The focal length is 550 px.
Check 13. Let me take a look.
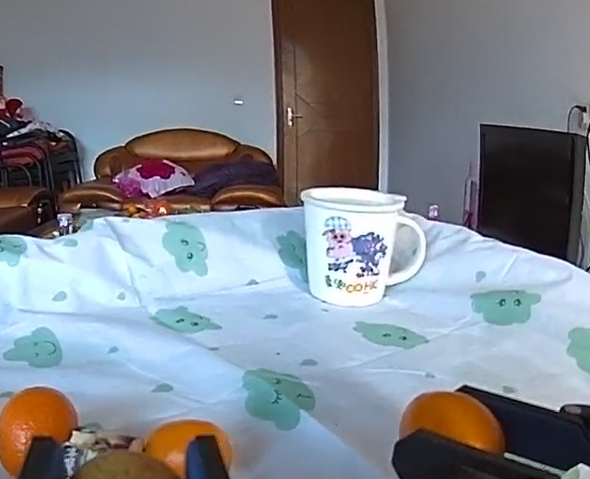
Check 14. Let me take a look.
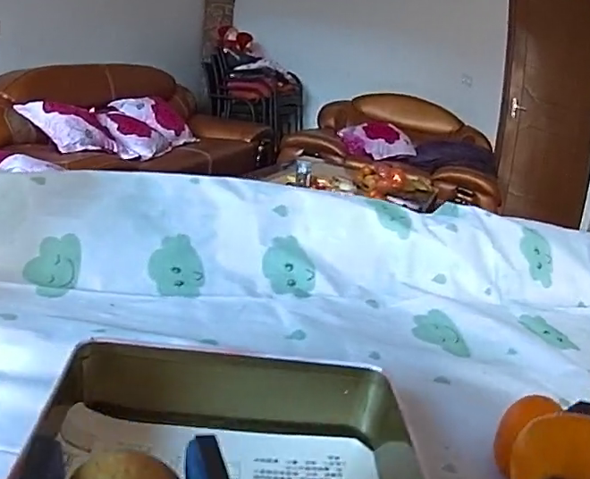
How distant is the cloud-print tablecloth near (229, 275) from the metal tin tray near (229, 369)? Approx. 0.19 m
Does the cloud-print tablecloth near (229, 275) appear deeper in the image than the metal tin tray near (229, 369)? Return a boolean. True
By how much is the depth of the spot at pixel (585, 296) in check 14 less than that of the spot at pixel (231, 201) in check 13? 3.08 m
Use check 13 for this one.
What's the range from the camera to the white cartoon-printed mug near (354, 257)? Approx. 0.50 m
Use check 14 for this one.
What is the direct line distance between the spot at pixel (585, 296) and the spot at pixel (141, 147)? Approx. 2.50 m
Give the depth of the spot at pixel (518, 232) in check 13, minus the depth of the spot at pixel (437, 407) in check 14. 1.62 m
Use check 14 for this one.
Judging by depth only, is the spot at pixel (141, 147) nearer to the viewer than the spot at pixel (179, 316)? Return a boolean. False
